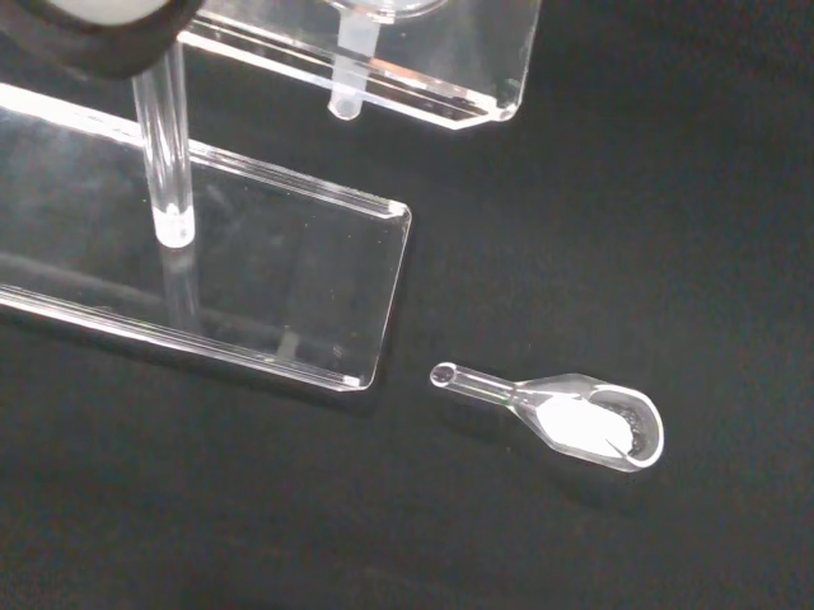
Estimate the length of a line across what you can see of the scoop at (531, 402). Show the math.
True span ≈ 10.7 cm
Opposite edges: (430, 373), (664, 441)
Span in pixels = √((664 − 430)² + (441 − 373)²) = 244 px
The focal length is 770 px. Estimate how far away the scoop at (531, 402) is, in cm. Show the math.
Depth = focal length × true span ÷ span in pixels = 770 × 10.7 ÷ 244 = 33.8 cm
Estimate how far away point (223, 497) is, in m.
0.307
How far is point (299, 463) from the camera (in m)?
0.319
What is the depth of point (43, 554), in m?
0.286
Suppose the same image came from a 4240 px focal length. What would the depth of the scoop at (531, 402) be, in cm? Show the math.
Depth = focal length × true span ÷ span in pixels = 4240 × 10.7 ÷ 244 = 185.9 cm
